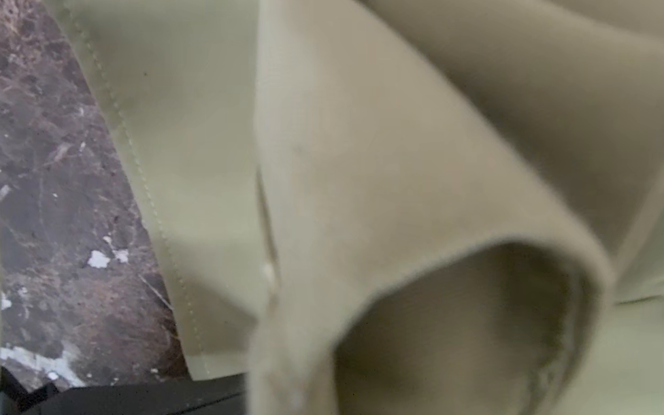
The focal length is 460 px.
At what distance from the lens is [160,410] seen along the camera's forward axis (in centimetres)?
14.5

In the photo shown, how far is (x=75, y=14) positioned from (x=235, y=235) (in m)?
0.093

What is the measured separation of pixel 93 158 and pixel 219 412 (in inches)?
4.11

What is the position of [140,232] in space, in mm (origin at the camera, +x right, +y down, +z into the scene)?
(-75, 9, 186)

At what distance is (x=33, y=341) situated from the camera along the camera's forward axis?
0.222 metres

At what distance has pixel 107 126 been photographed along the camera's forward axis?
177mm

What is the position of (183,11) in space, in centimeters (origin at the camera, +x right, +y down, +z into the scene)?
(-4.7, -5.8, 14.9)

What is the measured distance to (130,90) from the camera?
0.551 feet

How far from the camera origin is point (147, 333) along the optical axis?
7.81 inches

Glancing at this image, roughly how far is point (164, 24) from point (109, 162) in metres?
0.059

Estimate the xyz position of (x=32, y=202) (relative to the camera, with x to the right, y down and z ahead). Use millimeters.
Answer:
(-126, -2, 200)

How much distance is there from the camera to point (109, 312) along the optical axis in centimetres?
20.2

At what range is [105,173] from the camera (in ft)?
0.605

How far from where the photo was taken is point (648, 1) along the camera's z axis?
0.346ft

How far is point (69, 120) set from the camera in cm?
18.4
